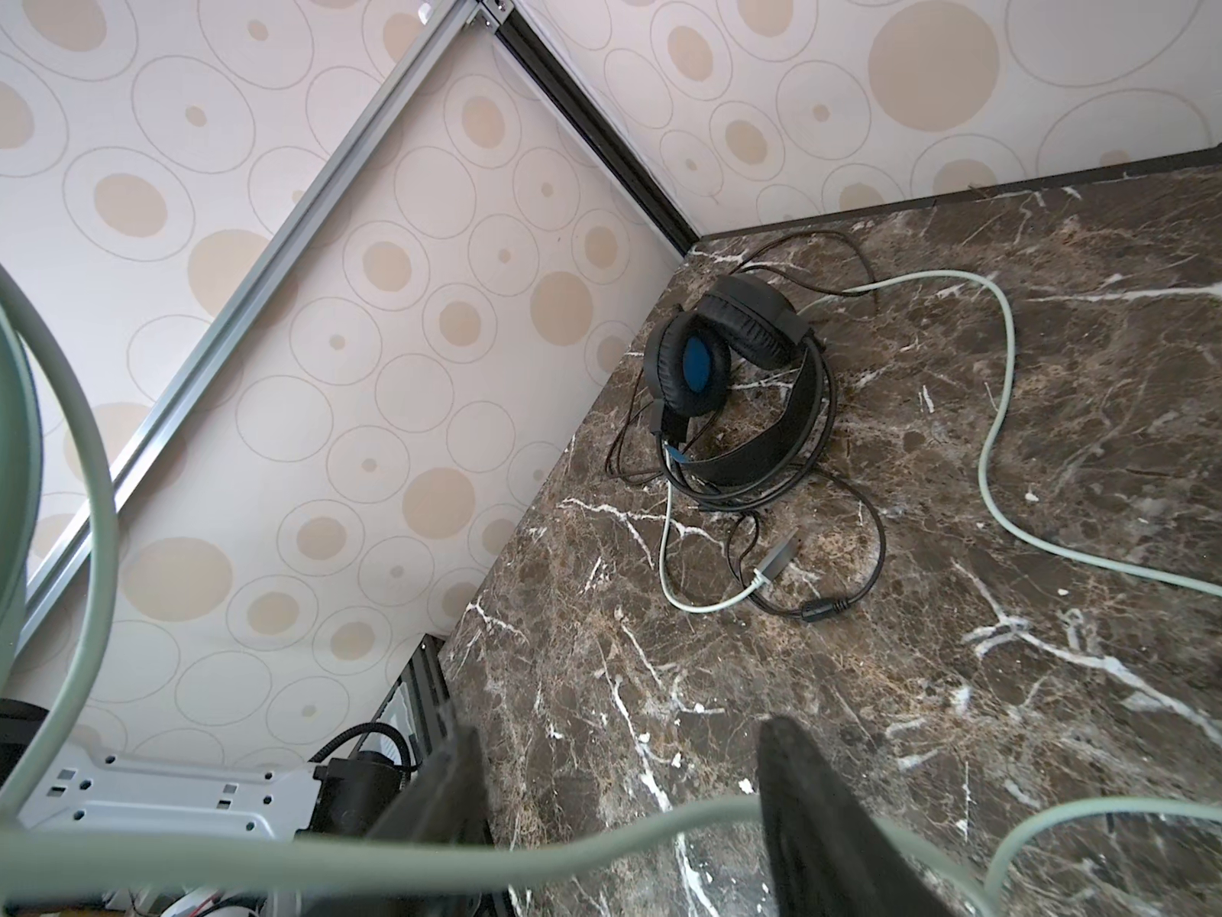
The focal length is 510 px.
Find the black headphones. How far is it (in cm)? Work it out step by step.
Pixel: (744, 319)
Edges: (660, 444), (810, 328)
Apparent span = sqrt((810 - 660)^2 + (444 - 328)^2) = 190 px
True span: about 17.8 cm
Distance = focal length * true span / apparent span = 510 * 17.8 / 190 = 47.8 cm
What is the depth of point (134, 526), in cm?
60.3
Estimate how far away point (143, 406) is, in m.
0.58
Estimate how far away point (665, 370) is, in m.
0.51
